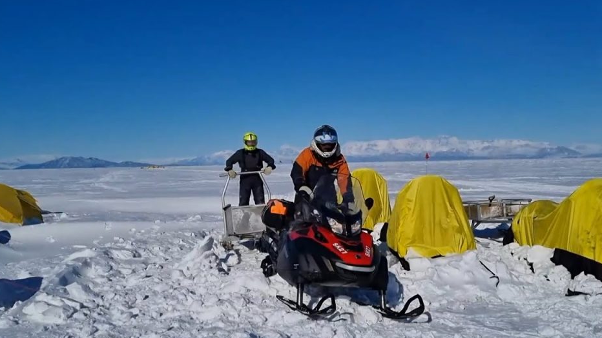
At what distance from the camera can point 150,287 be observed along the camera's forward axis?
5578 mm

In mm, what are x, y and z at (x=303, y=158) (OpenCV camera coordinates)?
(32, -152, 6661)

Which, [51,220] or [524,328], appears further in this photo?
[51,220]

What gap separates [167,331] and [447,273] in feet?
11.3

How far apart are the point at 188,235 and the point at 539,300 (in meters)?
6.64

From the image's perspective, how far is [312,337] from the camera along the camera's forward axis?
4087mm

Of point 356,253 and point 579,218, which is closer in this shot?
point 356,253

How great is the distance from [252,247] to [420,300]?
4.11m

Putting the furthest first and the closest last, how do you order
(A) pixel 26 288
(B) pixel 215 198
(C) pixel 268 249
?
1. (B) pixel 215 198
2. (C) pixel 268 249
3. (A) pixel 26 288

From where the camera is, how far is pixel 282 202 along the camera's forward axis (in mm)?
6260

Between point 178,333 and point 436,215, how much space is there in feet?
12.8

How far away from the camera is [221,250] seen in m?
7.32

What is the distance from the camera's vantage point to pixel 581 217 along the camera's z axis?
18.8 feet

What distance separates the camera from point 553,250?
20.3ft

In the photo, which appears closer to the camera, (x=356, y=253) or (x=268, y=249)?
(x=356, y=253)

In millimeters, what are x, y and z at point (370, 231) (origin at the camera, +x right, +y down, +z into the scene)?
(1119, 1006, 7432)

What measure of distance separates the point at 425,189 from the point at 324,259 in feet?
8.76

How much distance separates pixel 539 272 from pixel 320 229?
3211mm

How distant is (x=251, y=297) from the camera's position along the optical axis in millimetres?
5112

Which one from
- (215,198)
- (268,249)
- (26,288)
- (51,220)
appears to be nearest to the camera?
(26,288)

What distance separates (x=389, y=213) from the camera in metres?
9.76

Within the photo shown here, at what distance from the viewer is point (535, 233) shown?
6667 mm

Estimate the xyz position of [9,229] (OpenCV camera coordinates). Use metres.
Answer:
(-5.69, 1.18, 9.01)
